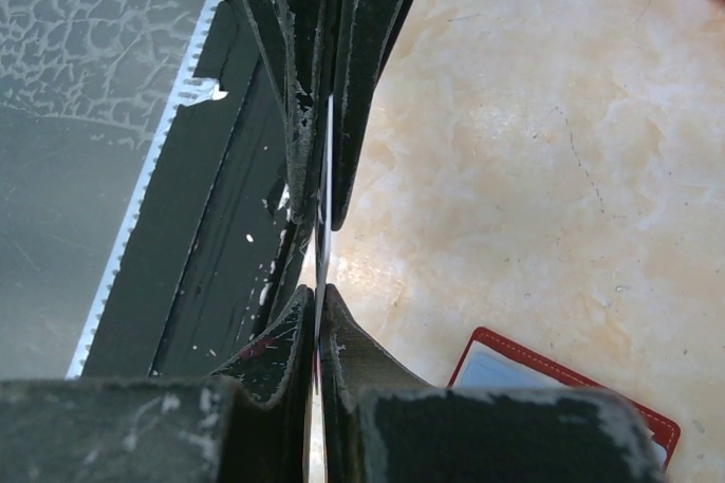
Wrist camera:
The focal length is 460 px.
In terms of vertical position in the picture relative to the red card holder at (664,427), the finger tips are further up.
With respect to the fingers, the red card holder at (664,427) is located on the right.
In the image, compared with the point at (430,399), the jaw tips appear higher.
